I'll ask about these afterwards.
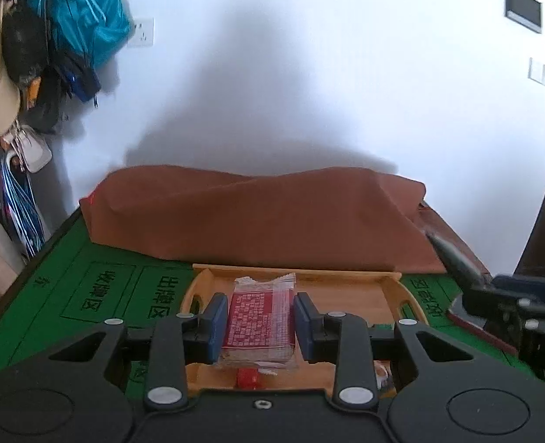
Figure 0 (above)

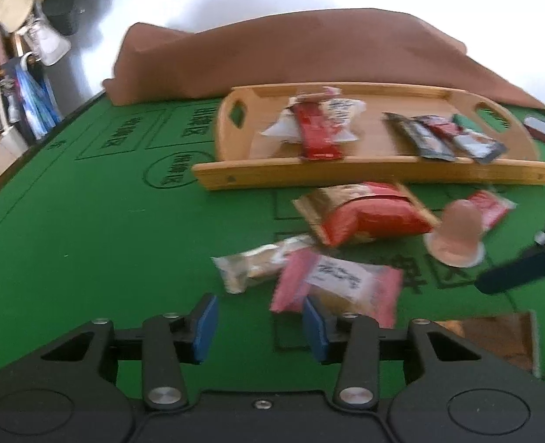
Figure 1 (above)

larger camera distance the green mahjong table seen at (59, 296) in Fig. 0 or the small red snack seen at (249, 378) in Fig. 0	The green mahjong table
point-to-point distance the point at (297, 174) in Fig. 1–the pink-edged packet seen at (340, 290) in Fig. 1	5 in
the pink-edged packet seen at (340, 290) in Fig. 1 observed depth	7 in
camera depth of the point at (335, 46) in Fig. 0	35 in
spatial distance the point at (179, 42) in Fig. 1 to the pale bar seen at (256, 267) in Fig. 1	18 in
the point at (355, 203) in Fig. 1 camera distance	8 in
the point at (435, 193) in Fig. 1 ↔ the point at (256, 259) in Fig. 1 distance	7 in
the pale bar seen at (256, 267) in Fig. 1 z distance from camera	8 in
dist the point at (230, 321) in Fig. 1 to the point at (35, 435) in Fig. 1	6 in
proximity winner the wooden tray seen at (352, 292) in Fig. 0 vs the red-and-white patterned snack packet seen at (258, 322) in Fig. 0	The red-and-white patterned snack packet
